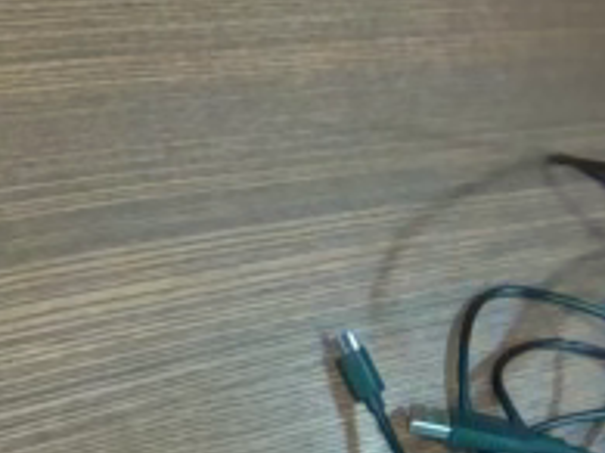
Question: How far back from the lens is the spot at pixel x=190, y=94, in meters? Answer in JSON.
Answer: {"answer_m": 0.349}

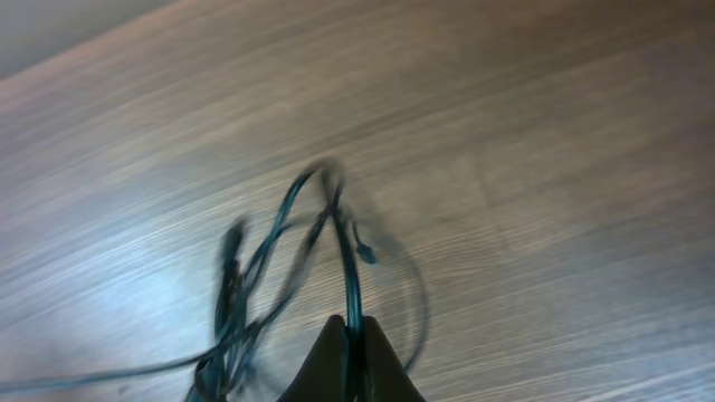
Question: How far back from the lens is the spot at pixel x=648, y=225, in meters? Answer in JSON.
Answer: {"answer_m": 0.298}

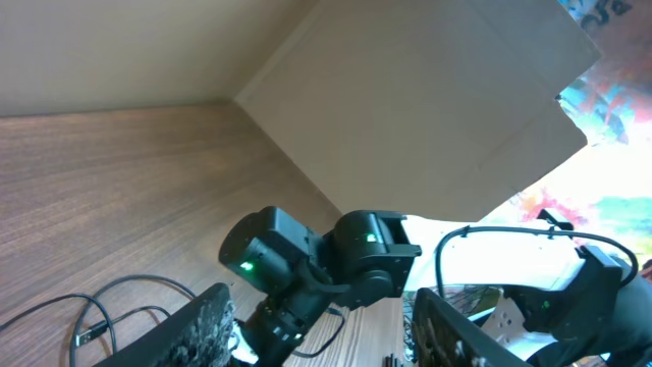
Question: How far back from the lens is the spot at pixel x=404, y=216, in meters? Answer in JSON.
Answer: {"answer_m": 0.339}

